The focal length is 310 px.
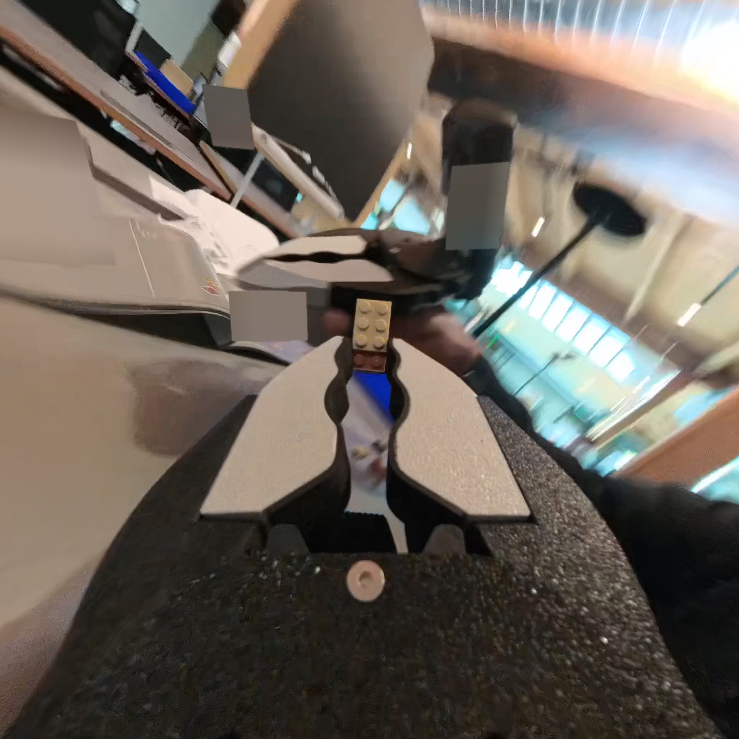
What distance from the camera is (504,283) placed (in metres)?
4.61

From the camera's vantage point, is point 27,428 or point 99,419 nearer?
point 27,428

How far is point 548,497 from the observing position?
66mm

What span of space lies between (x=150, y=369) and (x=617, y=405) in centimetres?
533.5

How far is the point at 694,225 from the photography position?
2.82 m

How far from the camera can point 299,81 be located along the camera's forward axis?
50.6 cm

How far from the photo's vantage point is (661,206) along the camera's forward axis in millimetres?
2768

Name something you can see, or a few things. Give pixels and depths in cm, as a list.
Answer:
- cream studded brick (372, 323): 14.1 cm
- reddish-brown brick (369, 361): 14.2 cm

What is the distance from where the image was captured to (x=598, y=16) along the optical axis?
5.248 ft

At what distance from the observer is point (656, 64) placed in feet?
5.71

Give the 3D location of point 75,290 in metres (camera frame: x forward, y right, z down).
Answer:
(0.189, -0.180, -0.049)

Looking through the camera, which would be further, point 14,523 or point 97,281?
point 97,281

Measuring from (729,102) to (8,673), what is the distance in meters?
2.94

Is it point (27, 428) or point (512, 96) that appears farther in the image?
point (512, 96)

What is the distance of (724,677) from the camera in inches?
7.66

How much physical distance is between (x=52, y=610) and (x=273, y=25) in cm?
68.1

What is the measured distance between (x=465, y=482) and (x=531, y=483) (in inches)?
0.57

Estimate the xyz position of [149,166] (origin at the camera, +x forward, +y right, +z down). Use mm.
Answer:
(1350, -958, -886)
